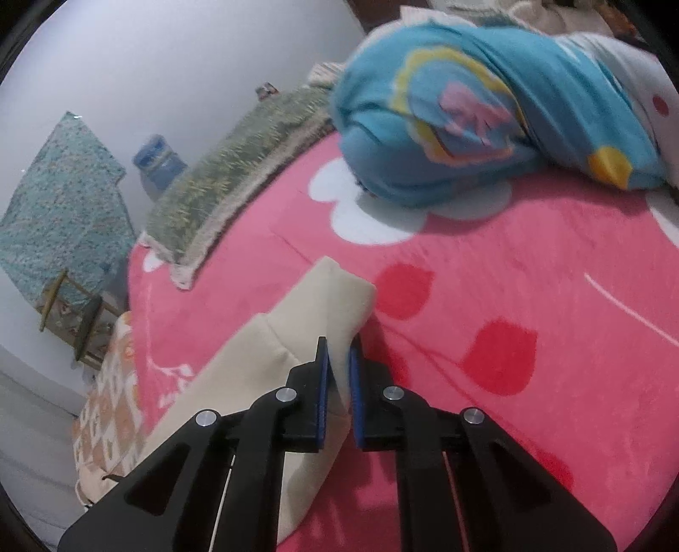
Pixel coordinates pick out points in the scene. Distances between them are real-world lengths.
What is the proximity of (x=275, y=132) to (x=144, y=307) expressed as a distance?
0.348 meters

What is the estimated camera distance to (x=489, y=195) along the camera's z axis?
0.181 metres

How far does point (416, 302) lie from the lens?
156 millimetres

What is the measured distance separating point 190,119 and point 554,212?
187.2cm

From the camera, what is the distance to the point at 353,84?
6.64 inches

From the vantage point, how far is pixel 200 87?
3.918ft

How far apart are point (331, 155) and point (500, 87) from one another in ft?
0.803

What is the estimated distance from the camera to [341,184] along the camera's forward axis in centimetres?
27.1

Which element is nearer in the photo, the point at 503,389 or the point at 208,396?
the point at 503,389

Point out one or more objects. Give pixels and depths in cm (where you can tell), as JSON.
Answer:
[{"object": "green lace-edged pillow", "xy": [238, 170]}, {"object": "pink blanket", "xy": [488, 297], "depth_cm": 13.7}]

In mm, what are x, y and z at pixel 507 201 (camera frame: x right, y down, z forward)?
(138, -64, 171)

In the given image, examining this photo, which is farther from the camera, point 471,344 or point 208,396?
point 208,396

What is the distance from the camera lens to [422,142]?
0.149 meters

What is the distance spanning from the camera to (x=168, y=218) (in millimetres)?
318

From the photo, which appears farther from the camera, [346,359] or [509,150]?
[509,150]

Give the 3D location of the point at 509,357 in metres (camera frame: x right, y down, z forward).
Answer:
(0.092, 0.041, 0.113)

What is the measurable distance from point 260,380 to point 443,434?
0.116m

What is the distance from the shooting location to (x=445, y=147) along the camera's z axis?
14.7 centimetres
